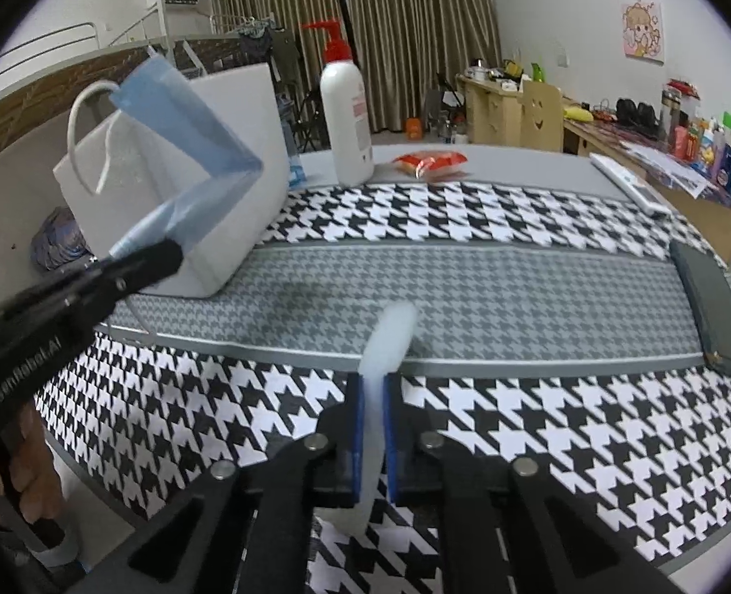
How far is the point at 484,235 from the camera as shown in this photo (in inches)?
9.09

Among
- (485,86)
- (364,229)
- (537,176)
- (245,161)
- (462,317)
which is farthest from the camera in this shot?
(485,86)

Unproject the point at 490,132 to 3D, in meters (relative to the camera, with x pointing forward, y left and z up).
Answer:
(1.655, -0.801, 1.075)

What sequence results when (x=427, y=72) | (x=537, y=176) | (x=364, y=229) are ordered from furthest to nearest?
(x=427, y=72) > (x=537, y=176) > (x=364, y=229)

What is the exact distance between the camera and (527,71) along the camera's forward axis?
1838 millimetres

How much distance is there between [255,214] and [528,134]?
3.798ft

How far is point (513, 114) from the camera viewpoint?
4.215ft

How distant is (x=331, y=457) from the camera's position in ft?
0.242

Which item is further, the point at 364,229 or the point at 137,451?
the point at 364,229

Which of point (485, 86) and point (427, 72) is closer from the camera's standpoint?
point (485, 86)

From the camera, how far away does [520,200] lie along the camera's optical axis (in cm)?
27.0

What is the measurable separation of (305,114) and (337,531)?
12.635 ft

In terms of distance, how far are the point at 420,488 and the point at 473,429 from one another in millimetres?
72

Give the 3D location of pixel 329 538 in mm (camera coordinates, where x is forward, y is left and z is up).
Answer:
(95, 15, -98)

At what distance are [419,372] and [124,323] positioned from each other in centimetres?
25.8

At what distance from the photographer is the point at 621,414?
10.7 cm

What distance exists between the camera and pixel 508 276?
0.629ft

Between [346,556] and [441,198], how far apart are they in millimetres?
291

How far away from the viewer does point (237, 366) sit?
0.168m

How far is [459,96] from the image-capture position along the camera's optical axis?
2438 millimetres

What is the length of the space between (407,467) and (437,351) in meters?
0.094

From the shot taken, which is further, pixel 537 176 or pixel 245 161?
pixel 537 176

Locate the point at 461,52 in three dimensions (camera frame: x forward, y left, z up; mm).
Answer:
(2482, -1061, 2767)
